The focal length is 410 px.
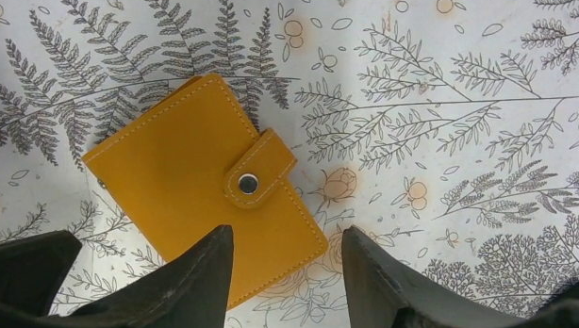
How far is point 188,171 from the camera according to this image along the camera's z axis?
7.68 inches

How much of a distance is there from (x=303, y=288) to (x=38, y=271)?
0.13 metres

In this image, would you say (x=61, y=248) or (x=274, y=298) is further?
(x=274, y=298)

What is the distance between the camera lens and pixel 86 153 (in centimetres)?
20.6

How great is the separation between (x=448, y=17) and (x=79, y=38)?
0.18m

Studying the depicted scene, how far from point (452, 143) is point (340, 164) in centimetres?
6.3

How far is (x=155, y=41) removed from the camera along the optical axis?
20.0 cm

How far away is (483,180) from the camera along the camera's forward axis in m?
0.23

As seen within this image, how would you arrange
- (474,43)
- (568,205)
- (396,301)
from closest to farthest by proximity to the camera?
(396,301) → (474,43) → (568,205)

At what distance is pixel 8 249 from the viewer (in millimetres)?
149

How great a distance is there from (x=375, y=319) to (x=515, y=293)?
0.653 feet

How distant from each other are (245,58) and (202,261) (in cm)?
12.8

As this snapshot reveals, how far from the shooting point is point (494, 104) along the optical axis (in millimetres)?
223

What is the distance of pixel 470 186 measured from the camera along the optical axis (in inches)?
9.05

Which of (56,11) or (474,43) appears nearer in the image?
(56,11)

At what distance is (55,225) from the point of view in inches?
8.29

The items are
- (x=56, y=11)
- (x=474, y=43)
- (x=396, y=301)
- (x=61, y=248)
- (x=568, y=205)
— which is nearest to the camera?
(x=396, y=301)

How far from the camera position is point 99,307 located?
0.07m

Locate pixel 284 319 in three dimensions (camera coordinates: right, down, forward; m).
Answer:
(-0.003, 0.091, 0.233)

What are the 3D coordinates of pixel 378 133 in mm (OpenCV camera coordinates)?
(48, -16, 219)

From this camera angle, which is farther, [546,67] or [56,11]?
[546,67]

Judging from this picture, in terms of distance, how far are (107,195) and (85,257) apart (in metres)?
0.04

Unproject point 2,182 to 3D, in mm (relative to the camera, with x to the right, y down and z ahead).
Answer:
(-146, 9, 204)
